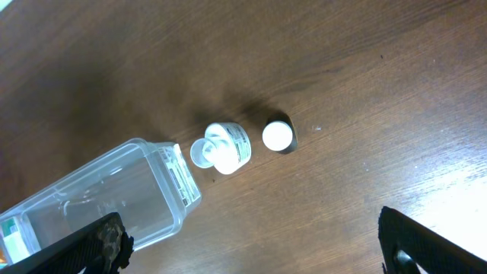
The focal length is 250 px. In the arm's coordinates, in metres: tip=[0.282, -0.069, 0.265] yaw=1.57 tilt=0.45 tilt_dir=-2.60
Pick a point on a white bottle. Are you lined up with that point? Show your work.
White bottle: at (222, 151)
Where the gripper would land: (287, 151)
Error right in the picture ≈ -0.064 m
Error up in the picture ≈ 0.010 m
Picture right, in the arm's axes = (cos(yaw), sin(yaw)) = (cos(1.57), sin(1.57)) = (0.001, 1.000)
Picture up, in the arm's axes = (-sin(yaw), cos(yaw)) = (-1.000, 0.001)
Move = error right * picture right + error up * picture up = -0.064 * (0.001, 1.000) + 0.010 * (-1.000, 0.001) = (-0.010, -0.064) m
Target = tip + move = (0.282, -0.069) + (-0.010, -0.064) = (0.272, -0.133) m
Distance to move = sqrt((-0.010)^2 + (-0.064)^2) = 0.065 m
Lined up (within 0.02 m)? 0.065 >= 0.02, so no
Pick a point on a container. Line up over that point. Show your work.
Container: at (134, 183)
Where the gripper would land: (287, 151)
Error right in the picture ≈ -0.262 m
Error up in the picture ≈ -0.063 m
Picture right, in the arm's axes = (cos(yaw), sin(yaw)) = (cos(1.57), sin(1.57)) = (0.001, 1.000)
Picture up, in the arm's axes = (-sin(yaw), cos(yaw)) = (-1.000, 0.001)
Move = error right * picture right + error up * picture up = -0.262 * (0.001, 1.000) + (-0.063) * (-1.000, 0.001) = (0.063, -0.262) m
Target = tip + move = (0.282, -0.069) + (0.063, -0.262) = (0.345, -0.331) m
Distance to move = sqrt(0.063^2 + (-0.262)^2) = 0.269 m
Lined up before the move (within 0.02 m)? 0.269 >= 0.02, so no
